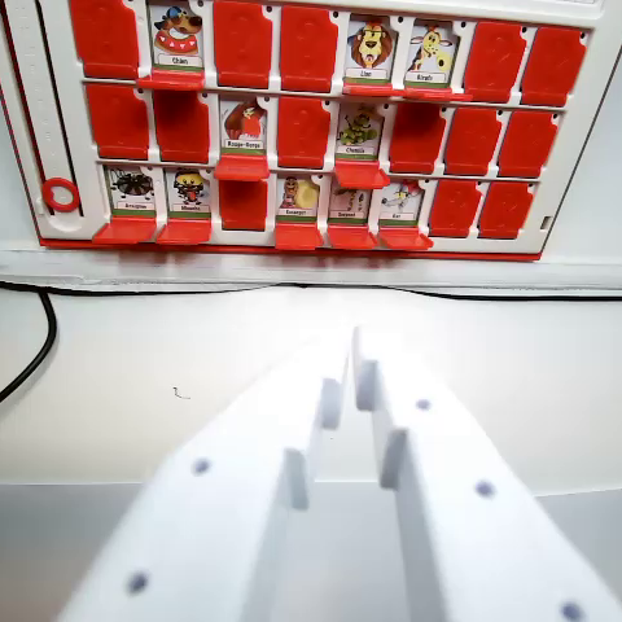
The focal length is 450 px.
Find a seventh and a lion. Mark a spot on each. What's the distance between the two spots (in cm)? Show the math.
Seventh: pixel (494, 58), depth ≈ 22.7 cm
Lion: pixel (369, 46), depth ≈ 22.6 cm
Offset across the image ≈ 6.3 cm
Depth offset = 22.7 - 22.6 = 0.1 cm
Total distance = √(offset across the image² + depth offset²) = √(6.3² + 0.1²) = 6.3 cm
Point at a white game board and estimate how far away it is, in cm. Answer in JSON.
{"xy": [560, 185], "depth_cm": 26.6}
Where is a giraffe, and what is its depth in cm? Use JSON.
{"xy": [430, 52], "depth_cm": 22.9}
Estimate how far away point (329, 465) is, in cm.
26.9
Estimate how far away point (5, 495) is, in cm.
24.7
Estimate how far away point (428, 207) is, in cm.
27.3
